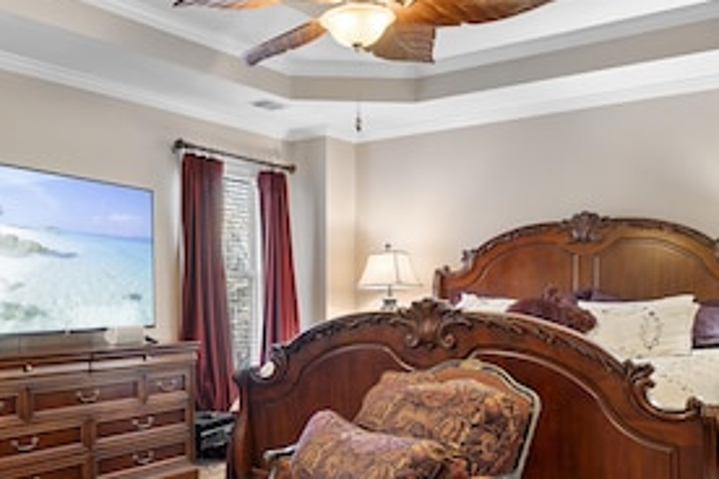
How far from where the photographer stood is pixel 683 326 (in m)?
4.75

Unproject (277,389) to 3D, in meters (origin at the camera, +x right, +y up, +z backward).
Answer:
(-0.43, -0.76, -3.93)

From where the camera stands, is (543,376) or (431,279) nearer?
(543,376)

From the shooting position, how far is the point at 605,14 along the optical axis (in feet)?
15.8

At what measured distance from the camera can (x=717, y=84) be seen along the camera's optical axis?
5441 mm

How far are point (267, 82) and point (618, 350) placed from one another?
9.19 ft

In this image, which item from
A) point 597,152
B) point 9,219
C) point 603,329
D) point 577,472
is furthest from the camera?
point 597,152

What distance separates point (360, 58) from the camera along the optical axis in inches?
225

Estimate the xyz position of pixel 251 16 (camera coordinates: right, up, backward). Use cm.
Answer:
(-64, 128, -461)

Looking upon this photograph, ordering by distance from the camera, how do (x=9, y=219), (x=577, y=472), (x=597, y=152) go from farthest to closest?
(x=597, y=152), (x=9, y=219), (x=577, y=472)

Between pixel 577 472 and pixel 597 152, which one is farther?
pixel 597 152

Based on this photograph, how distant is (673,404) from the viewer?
336 cm

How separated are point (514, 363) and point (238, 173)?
10.8 ft

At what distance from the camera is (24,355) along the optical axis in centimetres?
377

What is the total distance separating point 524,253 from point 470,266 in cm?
41

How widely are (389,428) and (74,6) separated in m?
2.72

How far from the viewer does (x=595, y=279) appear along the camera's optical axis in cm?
557

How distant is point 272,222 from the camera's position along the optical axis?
614 cm

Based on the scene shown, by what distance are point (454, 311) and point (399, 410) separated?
75 cm

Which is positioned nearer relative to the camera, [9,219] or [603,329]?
[9,219]

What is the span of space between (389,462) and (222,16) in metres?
2.96

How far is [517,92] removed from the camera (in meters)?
5.75

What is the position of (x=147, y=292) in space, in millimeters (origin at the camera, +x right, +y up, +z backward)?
(-1369, -346, -4904)
